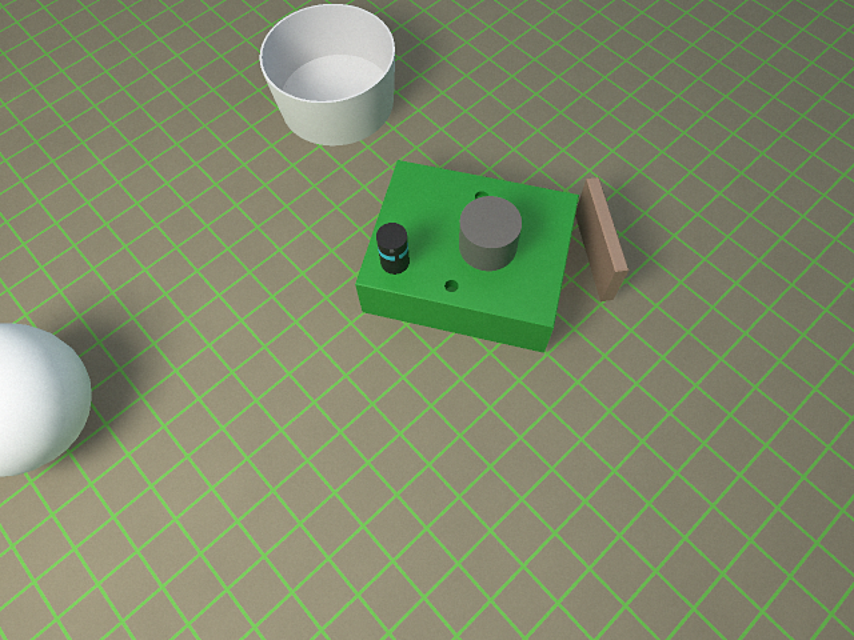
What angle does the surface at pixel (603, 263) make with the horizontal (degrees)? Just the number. 90
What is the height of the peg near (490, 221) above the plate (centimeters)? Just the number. 2.1
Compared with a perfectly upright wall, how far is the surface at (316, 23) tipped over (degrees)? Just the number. 4
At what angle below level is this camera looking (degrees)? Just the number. 65
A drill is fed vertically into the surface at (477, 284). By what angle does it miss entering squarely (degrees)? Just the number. 0
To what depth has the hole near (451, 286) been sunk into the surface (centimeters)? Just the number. 0.7
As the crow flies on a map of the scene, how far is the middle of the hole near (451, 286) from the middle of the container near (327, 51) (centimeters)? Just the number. 16.0
